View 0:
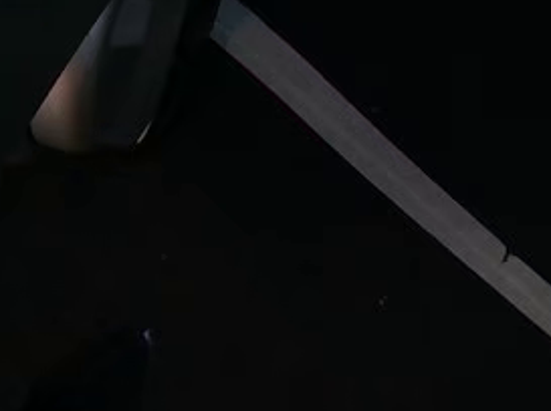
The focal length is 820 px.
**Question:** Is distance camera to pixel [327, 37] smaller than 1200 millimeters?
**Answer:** yes

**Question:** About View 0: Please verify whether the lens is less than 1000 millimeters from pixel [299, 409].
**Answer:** yes

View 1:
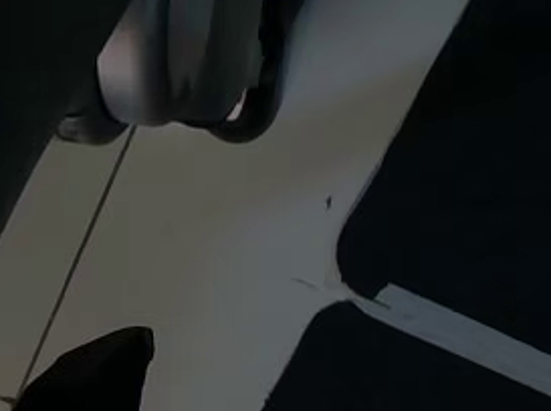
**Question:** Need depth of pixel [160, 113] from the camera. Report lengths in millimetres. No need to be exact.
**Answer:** 270 millimeters

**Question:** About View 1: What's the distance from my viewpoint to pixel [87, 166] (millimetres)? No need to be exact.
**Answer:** 636 millimeters

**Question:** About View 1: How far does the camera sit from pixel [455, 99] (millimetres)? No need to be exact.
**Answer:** 602 millimeters

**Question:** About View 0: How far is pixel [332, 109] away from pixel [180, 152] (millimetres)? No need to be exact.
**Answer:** 115 millimeters

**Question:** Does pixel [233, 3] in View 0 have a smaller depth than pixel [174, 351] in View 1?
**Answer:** yes

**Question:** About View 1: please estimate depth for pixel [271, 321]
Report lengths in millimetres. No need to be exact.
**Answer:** 665 millimeters

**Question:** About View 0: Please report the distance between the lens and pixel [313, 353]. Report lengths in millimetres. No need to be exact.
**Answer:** 602 millimeters

